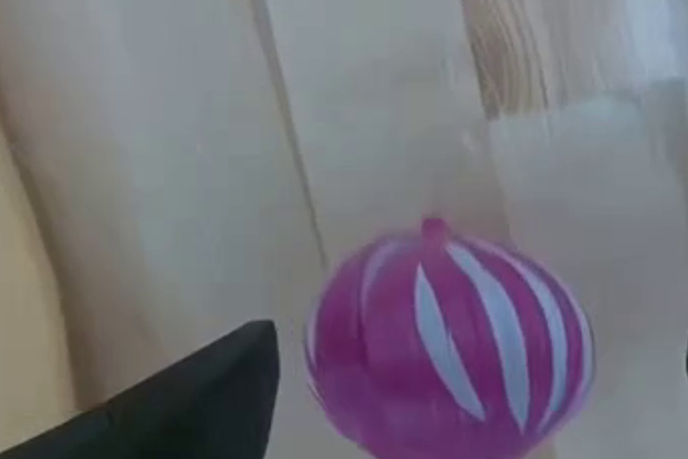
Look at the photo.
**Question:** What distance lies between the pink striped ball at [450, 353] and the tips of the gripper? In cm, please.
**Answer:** Approx. 0.8 cm

